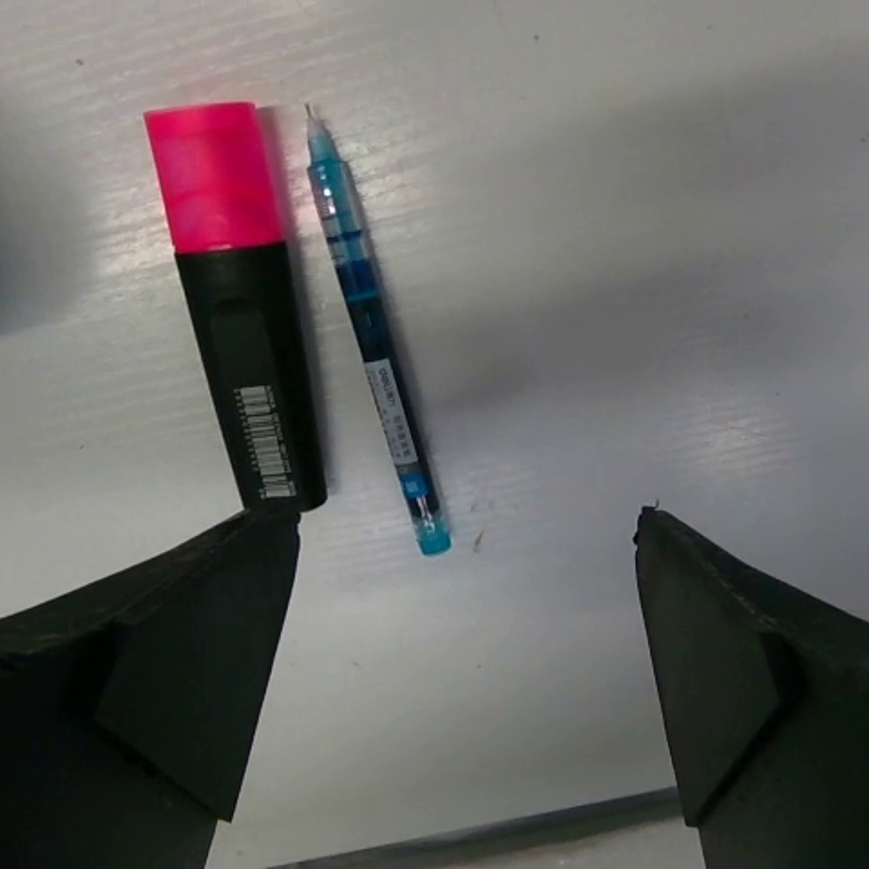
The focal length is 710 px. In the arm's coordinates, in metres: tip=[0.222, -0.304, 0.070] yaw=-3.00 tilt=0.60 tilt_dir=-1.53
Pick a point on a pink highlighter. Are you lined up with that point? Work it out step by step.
Pink highlighter: pixel (219, 190)
Going straight down, the gripper lands at: (458, 443)
Offset right in the picture ≈ -0.056 m
Offset up in the picture ≈ 0.068 m
Picture right, in the arm's axes = (cos(yaw), sin(yaw)) = (cos(-3.00), sin(-3.00)) = (-0.990, -0.141)
Picture up, in the arm's axes = (-sin(yaw), cos(yaw)) = (0.141, -0.990)
Move = offset right × picture right + offset up × picture up = -0.056 × (-0.990, -0.141) + 0.068 × (0.141, -0.990) = (0.065, -0.059) m
Target = tip + move = (0.222, -0.304) + (0.065, -0.059) = (0.287, -0.363) m
Distance to move = √(0.065² + (-0.059)²) = 0.088 m
Lined up (within 0.02 m)? 0.088 ≥ 0.02, so no
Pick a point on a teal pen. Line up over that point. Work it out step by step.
Teal pen: pixel (332, 181)
Going straight down, the gripper lands at: (458, 443)
Offset right in the picture ≈ -0.030 m
Offset up in the picture ≈ 0.070 m
Picture right, in the arm's axes = (cos(yaw), sin(yaw)) = (cos(-3.00), sin(-3.00)) = (-0.990, -0.141)
Picture up, in the arm's axes = (-sin(yaw), cos(yaw)) = (0.141, -0.990)
Move = offset right × picture right + offset up × picture up = -0.030 × (-0.990, -0.141) + 0.070 × (0.141, -0.990) = (0.040, -0.065) m
Target = tip + move = (0.222, -0.304) + (0.040, -0.065) = (0.262, -0.369) m
Distance to move = √(0.040² + (-0.065)²) = 0.076 m
Lined up to begin with (within 0.02 m)? 0.076 ≥ 0.02, so no
